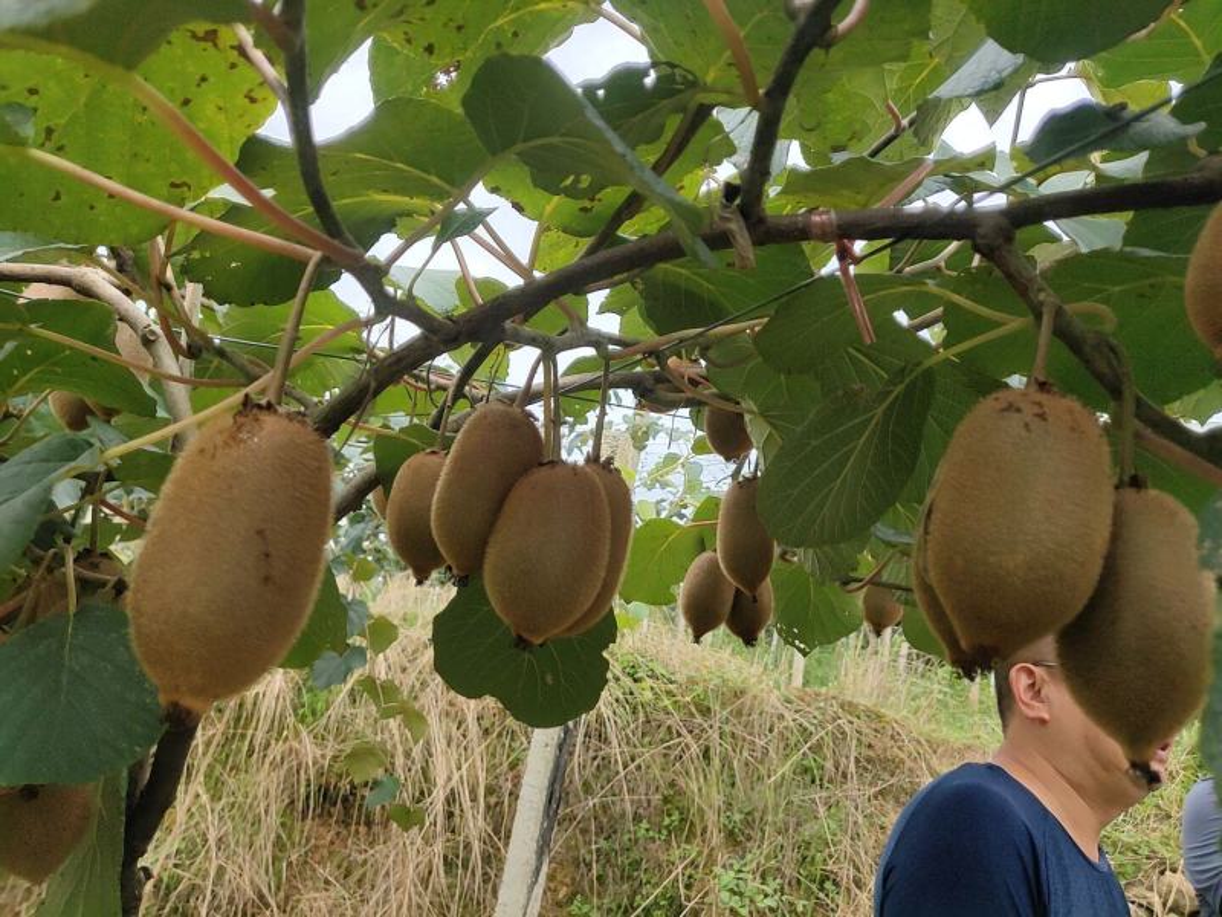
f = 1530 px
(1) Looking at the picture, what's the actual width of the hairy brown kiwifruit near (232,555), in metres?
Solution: ~0.044 metres
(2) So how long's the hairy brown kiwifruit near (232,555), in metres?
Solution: ~0.077 metres
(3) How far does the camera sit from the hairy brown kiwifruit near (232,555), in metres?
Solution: ~0.383 metres
